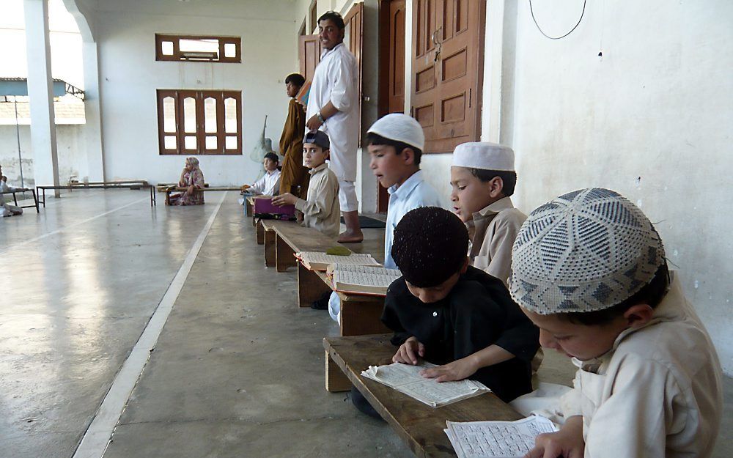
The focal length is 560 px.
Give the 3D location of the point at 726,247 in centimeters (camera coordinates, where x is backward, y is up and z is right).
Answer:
(-199, -7, 129)

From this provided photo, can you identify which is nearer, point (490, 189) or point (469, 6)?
point (490, 189)

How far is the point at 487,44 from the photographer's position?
3.93m

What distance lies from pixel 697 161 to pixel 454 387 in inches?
54.5

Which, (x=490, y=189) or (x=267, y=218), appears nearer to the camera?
(x=490, y=189)

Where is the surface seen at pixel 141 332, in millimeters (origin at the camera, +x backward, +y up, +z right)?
(-2713, -505, -1101)

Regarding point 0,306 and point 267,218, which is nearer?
point 0,306

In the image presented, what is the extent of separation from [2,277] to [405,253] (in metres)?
3.70

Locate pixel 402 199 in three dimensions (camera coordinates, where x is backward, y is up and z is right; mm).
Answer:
(-2375, 125, 155)

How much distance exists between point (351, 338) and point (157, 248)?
395 centimetres

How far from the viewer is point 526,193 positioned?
3.29m

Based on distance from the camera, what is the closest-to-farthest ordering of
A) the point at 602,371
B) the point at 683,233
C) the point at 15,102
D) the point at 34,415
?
1. the point at 602,371
2. the point at 34,415
3. the point at 683,233
4. the point at 15,102

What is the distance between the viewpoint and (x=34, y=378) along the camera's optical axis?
84.2 inches

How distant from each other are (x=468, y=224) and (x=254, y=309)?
1.41 m

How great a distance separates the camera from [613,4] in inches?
98.7

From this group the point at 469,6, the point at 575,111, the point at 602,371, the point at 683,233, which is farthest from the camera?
the point at 469,6

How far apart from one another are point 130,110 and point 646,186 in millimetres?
15331

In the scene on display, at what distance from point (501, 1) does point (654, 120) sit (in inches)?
64.1

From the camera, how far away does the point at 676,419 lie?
81 cm

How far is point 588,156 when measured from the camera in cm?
270

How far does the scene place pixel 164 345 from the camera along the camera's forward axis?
2.50 metres

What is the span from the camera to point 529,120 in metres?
3.29

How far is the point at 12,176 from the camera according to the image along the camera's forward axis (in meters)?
15.8
